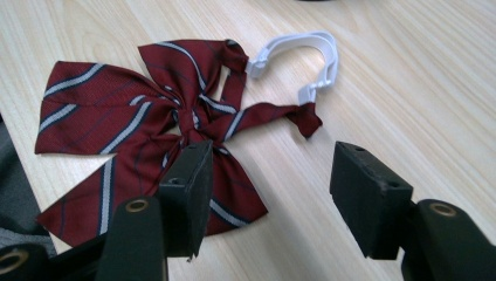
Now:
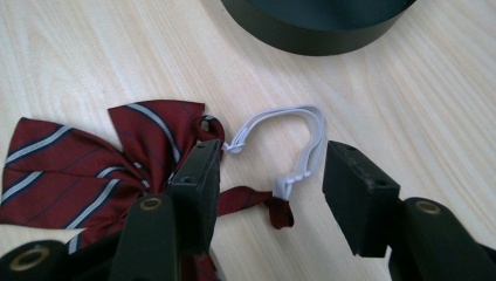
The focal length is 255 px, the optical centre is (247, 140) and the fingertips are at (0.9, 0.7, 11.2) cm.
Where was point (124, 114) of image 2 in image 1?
[154, 50]
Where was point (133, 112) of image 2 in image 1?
[163, 48]
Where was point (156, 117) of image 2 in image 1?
[183, 50]
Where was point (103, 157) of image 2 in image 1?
[135, 87]
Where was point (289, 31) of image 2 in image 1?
out of view
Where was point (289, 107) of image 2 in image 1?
[303, 34]
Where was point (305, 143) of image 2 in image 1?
[320, 68]
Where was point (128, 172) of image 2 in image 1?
[159, 96]
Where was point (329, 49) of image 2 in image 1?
out of view
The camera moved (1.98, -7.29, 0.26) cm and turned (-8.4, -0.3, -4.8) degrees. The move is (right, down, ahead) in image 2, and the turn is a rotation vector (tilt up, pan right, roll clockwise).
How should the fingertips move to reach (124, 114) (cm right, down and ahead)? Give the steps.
In image 1: (154, 50)
Lens distortion: small
With the camera's turn undone = (154, 50) rotated by (8.4, 0.3, 4.8) degrees = (159, -3)
Shift in y = -3 - 114 = -117 px
Pixels from centre = -3 - 140 = -143 px
Depth = (focal length * move down - pixels from centre * move ahead) / shift = (255 * (-7.29) - (-143) * 0.26) / (-117) = (-1858.95 - (-37.18)) / (-117) = -1821.77 / (-117) = 15.6 cm
Right of the camera = (x - centre x) * depth / focal length = (124 - 247) * 15.6 / 255 = -7.5 cm
Down from the camera = (y - centre y) * depth / focal length = (114 - 140) * 15.6 / 255 = -1.6 cm
Offset = (right, down, depth) - fingertips = (-7.5, -1.6, 15.6) - (0.9, 0.7, 11.2) = (-8.4, -2.3, 4.4) cm
If I closed now, would that point be between the fingertips? no
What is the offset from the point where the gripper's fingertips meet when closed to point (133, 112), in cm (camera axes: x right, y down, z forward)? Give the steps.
In image 1: (163, 48)
Lens distortion: small
With the camera's turn undone = (163, 48) rotated by (8.4, 0.3, 4.8) degrees = (169, -4)
Shift in y = -4 - 112 = -116 px
Pixels from centre = -4 - 140 = -144 px
Depth = (focal length * move down - pixels from centre * move ahead) / shift = (255 * (-7.29) - (-144) * 0.26) / (-116) = (-1858.95 - (-37.44)) / (-116) = -1821.51 / (-116) = 15.7 cm
Right of the camera = (x - centre x) * depth / focal length = (133 - 247) * 15.7 / 255 = -7.0 cm
Down from the camera = (y - centre y) * depth / focal length = (112 - 140) * 15.7 / 255 = -1.7 cm
Offset = (right, down, depth) - fingertips = (-7.0, -1.7, 15.7) - (0.9, 0.7, 11.2) = (-7.9, -2.4, 4.5) cm
If I closed now, would that point be between the fingertips? no
